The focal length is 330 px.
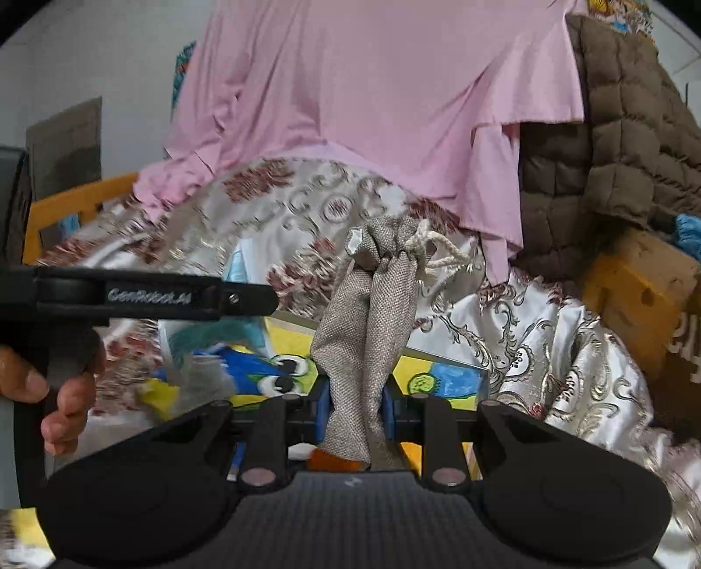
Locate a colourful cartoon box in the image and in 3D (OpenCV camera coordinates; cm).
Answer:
[438, 376], at (11.0, 9.4, 40.9)

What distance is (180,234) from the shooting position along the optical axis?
55.1 cm

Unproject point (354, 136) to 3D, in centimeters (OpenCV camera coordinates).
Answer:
(0.2, -48.0, 84.2)

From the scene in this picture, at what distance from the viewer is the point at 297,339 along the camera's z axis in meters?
0.47

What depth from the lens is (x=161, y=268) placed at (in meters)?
0.52

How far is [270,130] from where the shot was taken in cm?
90.1

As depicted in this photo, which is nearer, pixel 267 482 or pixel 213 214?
pixel 267 482

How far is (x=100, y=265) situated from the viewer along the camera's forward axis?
402mm

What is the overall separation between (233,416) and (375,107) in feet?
3.14

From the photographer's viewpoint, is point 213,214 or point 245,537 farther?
point 213,214

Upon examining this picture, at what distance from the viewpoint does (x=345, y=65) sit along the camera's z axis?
30.60 inches

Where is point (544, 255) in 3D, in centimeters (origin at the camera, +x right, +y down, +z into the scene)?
(38.1, -9.7, 56.6)

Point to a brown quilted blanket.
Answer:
(614,131)

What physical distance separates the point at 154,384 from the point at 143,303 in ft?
0.88

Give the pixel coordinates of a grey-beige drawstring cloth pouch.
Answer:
[373,306]

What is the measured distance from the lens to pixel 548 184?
0.56 metres

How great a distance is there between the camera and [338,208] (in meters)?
0.59

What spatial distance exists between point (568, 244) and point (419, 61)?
680mm

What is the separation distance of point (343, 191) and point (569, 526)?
640mm

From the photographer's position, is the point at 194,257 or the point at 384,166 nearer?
the point at 194,257
